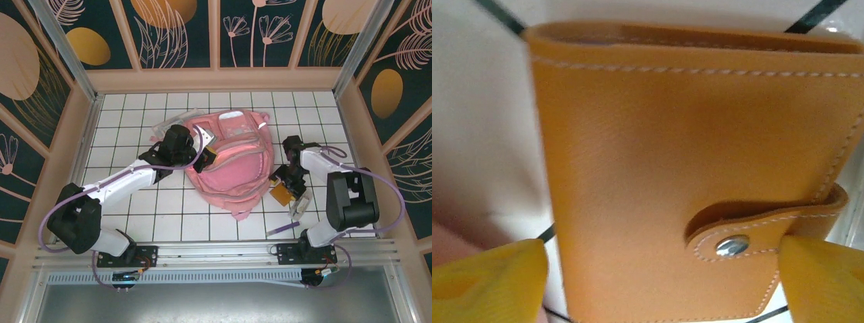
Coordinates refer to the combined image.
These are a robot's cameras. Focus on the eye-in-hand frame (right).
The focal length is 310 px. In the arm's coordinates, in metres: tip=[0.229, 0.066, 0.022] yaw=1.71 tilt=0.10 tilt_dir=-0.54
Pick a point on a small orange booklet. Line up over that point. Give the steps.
Small orange booklet: pixel (701, 169)
Spot straight below the gripper: (661, 253)
Error right in the picture: about 0.010 m
Error up in the picture: about 0.034 m
Picture right, in the arm's axes = (cos(yaw), sin(yaw)) = (cos(1.71), sin(1.71)) = (-0.139, 0.990)
Picture up, in the arm's axes = (-sin(yaw), cos(yaw)) = (-0.990, -0.139)
Move = error right * picture right + error up * picture up = 0.010 * (-0.139, 0.990) + 0.034 * (-0.990, -0.139) = (-0.035, 0.005) m
Target = tip + move = (0.229, 0.066) + (-0.035, 0.005) = (0.194, 0.071) m
Length of the move = sqrt((-0.035)^2 + 0.005^2) = 0.035 m
Lined up to begin with (within 0.02 m)? 0.035 >= 0.02, so no
